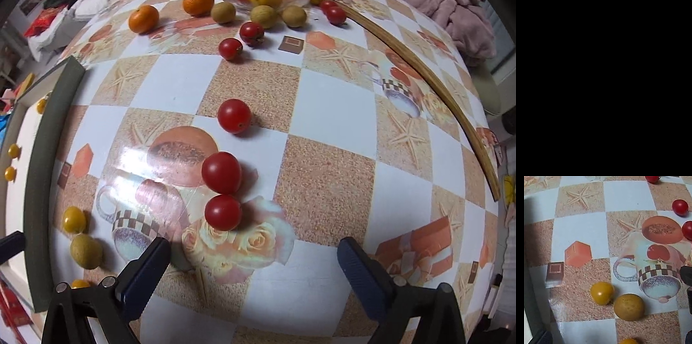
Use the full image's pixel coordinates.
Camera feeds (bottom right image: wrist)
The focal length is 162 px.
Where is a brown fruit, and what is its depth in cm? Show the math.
Pixel: (629, 307)
Edges: (613, 307), (645, 307)
Size in pixels = 645 - 613 = 32 px
Actual size ≈ 2.8 cm
Distance from the camera = focal length * actual size / size in pixels = 162 * 2.8 / 32 = 14.2 cm
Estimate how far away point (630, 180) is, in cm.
20.7
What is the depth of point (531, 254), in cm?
17.2
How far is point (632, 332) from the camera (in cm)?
15.4
